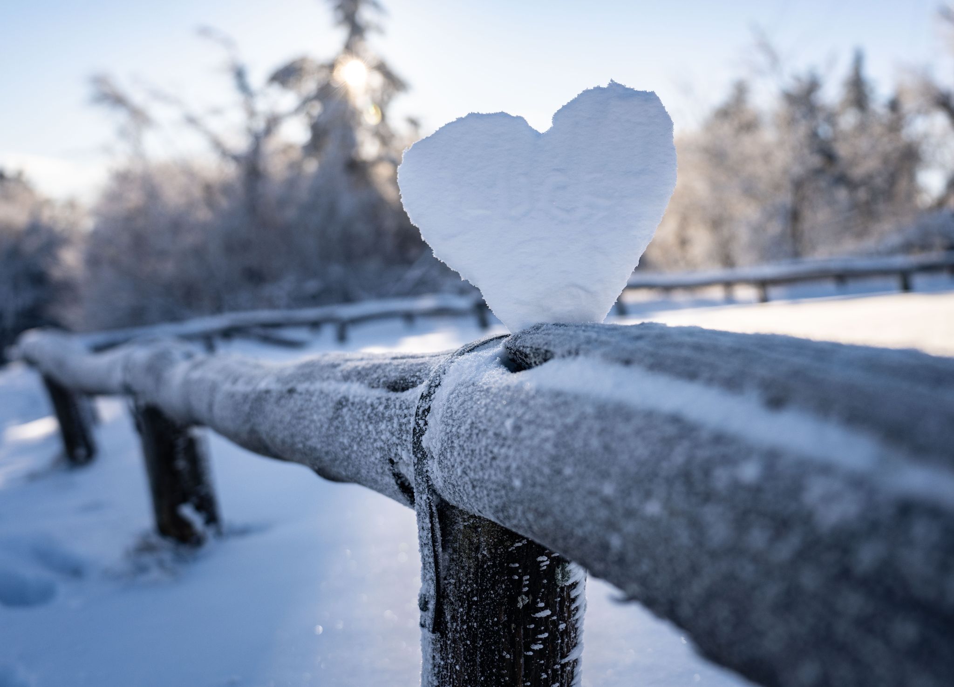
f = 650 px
Q: the wooden fence post near column 502, row 609 how wide
A: 146 millimetres wide.
Q: Find the true width of the snow heart.
A: Approximately 212 millimetres.
Q: Report the point-to-point distance between the wooden fence post near column 502, row 609 and the snow heart near column 545, row 201.
A: It comes to 335 millimetres.
